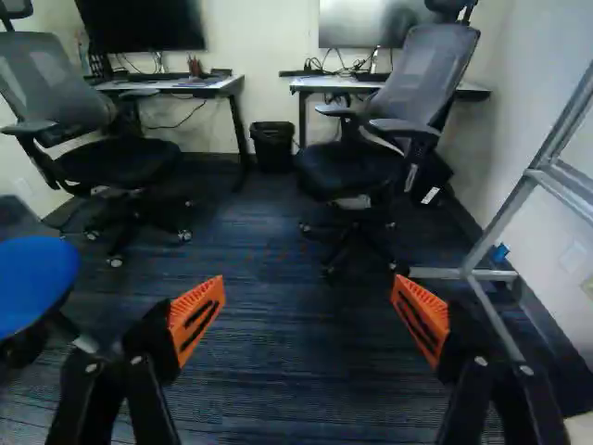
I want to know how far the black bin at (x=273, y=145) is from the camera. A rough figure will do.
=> 1.9 m
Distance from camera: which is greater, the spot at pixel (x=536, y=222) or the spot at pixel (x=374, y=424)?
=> The spot at pixel (x=536, y=222)
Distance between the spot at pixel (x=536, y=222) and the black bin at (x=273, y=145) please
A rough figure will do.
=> 1.8 m
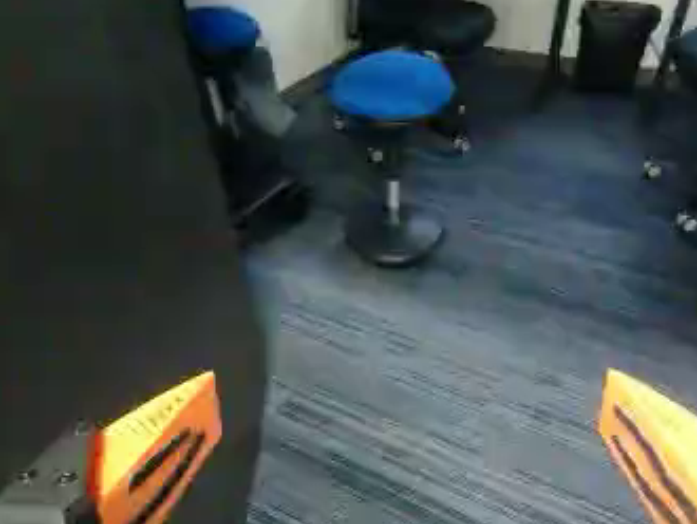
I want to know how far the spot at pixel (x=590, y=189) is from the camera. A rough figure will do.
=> 1.9 m
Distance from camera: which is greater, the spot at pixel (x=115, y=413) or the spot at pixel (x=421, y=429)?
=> The spot at pixel (x=421, y=429)
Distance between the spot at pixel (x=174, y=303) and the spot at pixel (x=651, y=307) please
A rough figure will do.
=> 1.3 m
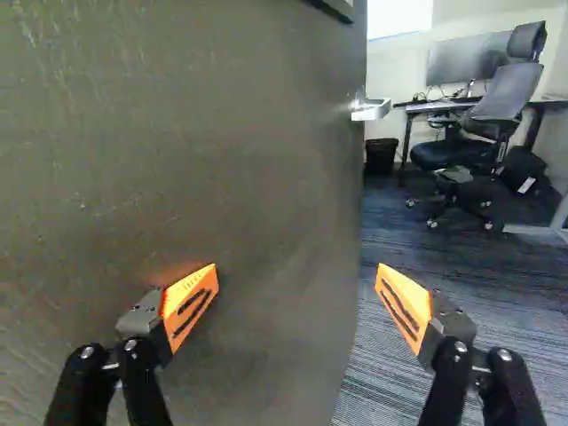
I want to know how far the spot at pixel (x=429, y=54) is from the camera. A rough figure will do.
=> 2.1 m
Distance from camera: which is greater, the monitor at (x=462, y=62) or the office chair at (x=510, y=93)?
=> The monitor
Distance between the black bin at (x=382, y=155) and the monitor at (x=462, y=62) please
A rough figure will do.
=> 1.1 m
